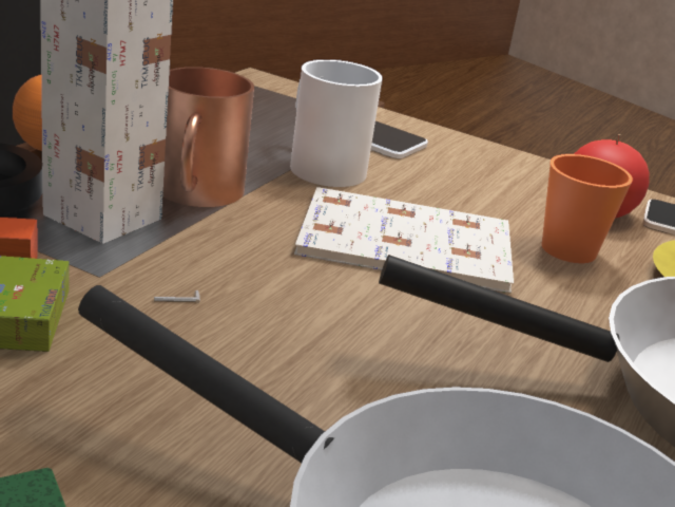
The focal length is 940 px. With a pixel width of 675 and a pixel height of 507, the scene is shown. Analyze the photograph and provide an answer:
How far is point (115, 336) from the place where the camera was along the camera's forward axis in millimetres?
557

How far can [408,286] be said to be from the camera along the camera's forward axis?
65.0 cm

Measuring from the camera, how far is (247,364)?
0.647 meters

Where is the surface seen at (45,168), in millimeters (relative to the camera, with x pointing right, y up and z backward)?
(-241, 70, -778)

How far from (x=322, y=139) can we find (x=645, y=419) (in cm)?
41.6

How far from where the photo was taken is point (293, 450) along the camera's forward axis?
51.8cm

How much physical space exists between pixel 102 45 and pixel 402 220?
313 millimetres

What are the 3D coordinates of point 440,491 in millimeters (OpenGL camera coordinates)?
(60, -139, -552)

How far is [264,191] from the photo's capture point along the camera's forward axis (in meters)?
0.905

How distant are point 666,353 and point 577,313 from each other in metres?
0.078

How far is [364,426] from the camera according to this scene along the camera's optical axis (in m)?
0.543

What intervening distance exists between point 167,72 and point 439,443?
1.242 feet

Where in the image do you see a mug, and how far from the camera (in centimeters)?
(334,123), 90.5 centimeters

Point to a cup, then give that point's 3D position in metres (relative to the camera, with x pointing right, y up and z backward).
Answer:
(581,205), at (0.214, 0.042, -0.824)

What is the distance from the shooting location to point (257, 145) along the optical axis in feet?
3.306

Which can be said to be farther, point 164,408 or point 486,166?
point 486,166

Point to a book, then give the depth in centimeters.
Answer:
[407, 237], 83.6 centimeters

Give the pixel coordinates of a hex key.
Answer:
[178, 299]

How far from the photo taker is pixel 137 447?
0.557m

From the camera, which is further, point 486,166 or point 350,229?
point 486,166
